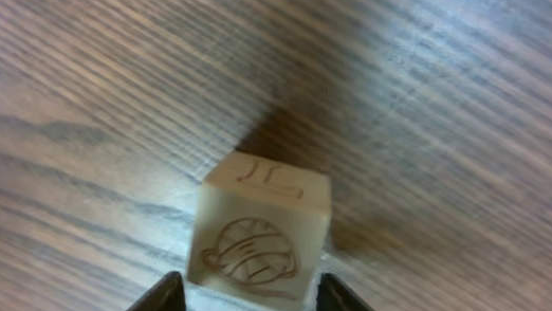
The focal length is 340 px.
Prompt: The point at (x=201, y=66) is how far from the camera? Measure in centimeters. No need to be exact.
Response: roughly 10 cm

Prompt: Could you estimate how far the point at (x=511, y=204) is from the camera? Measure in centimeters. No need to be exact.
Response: roughly 10 cm

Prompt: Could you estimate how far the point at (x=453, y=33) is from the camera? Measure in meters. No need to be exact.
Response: roughly 0.09 m

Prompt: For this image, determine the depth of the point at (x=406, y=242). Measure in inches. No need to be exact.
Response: roughly 4 in

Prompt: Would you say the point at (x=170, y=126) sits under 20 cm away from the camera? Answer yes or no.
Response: yes

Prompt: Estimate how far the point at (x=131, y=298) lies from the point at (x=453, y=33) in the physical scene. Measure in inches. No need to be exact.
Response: roughly 5 in

